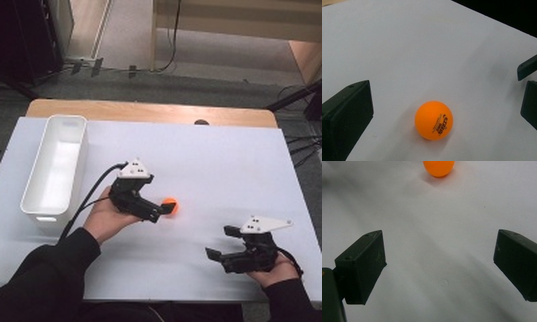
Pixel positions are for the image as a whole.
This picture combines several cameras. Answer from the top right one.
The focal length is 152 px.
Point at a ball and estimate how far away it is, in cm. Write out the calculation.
Position in the image: (434, 120)
Edges: (414, 120), (453, 120)
Apparent size = 453 - 414 = 39 px
Actual size ≈ 3.8 cm
Depth = focal length × actual size / apparent size = 152 × 3.8 / 39 = 14.8 cm
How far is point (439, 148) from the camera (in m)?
0.163
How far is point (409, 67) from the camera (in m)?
0.230
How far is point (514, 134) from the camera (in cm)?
19.2
